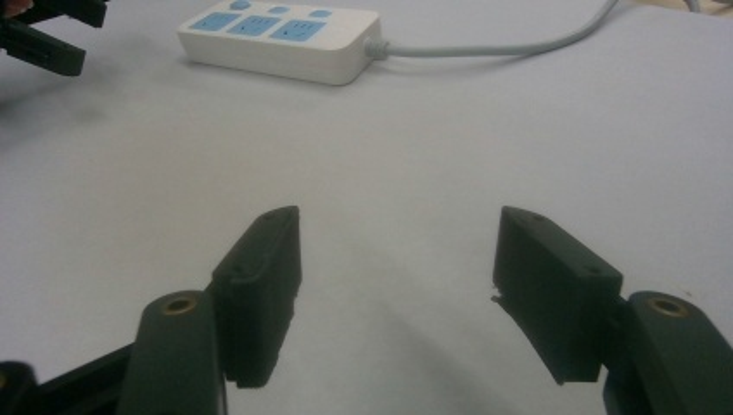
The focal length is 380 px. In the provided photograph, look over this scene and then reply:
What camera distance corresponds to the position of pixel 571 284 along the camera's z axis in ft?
0.230

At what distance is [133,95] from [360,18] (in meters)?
0.191

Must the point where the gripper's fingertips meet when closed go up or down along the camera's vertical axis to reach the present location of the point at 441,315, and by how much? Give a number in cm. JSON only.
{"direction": "down", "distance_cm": 3.7}

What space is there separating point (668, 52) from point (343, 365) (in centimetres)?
30.5

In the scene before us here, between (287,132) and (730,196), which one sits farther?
(287,132)

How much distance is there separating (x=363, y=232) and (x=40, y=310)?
152 millimetres

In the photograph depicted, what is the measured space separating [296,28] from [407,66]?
0.089 meters

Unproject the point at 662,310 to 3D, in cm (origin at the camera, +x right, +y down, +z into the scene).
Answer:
(5.0, 1.7, 6.3)

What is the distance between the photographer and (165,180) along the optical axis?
224 mm

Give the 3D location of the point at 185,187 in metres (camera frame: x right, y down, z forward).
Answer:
(-0.104, -0.011, 0.217)

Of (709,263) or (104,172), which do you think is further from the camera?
(104,172)

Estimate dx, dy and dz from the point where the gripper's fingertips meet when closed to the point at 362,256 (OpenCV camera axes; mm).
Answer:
(-11, 16, 61)

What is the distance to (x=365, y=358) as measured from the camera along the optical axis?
0.465 feet

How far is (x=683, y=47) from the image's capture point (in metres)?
0.267

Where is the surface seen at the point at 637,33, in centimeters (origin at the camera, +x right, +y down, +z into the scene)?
(20.8, -13.3, 28.6)

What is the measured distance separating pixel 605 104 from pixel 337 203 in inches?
7.01

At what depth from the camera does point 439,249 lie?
17.1 centimetres

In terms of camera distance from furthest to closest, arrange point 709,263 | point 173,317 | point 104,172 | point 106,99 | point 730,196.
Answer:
1. point 106,99
2. point 104,172
3. point 730,196
4. point 709,263
5. point 173,317

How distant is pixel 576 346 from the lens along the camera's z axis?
0.071m

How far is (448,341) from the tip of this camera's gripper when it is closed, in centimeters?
5.9

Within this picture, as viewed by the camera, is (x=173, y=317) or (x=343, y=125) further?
(x=343, y=125)

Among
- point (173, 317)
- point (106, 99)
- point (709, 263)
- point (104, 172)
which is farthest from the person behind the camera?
point (106, 99)

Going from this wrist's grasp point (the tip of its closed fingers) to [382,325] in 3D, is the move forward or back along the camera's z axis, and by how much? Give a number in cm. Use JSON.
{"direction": "forward", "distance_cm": 3.7}

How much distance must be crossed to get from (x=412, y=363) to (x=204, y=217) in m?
0.131

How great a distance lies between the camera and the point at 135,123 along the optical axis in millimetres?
270

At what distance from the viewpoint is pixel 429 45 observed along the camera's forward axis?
1.018ft

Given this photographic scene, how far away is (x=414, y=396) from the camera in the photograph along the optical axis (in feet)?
0.431
